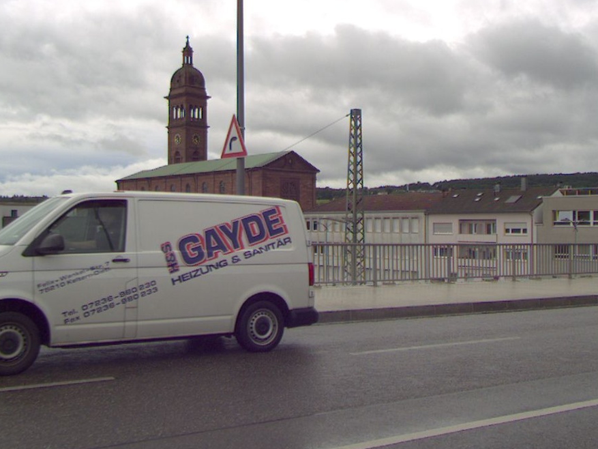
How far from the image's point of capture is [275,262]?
8.49 m

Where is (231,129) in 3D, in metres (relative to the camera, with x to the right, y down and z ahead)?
(-1.18, -1.58, 11.48)

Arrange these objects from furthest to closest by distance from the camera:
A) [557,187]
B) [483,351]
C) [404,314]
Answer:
[557,187]
[404,314]
[483,351]

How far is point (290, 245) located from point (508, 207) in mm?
70171

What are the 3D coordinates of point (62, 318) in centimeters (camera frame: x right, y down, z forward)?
(-257, 97, 715)

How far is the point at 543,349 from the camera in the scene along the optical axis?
26.9 feet

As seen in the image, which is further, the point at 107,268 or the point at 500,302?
the point at 500,302

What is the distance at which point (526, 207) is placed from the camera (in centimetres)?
7316

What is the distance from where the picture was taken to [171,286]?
303 inches

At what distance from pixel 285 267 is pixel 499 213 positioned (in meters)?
70.7

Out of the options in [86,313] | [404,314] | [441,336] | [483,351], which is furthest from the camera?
[404,314]

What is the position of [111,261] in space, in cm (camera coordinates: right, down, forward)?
(-209, 39, 736)

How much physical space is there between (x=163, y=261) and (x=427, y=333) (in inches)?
154

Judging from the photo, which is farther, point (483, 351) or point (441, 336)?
point (441, 336)

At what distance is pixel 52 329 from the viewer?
23.2ft

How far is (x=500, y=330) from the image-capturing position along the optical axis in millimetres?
9781

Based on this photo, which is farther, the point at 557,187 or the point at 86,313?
the point at 557,187

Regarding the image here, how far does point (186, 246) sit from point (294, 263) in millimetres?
1481

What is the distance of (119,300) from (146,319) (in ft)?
1.26

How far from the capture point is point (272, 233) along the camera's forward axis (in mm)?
8541

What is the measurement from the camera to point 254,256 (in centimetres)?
831

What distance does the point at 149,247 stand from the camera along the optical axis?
24.9 feet

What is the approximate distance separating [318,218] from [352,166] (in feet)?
86.3
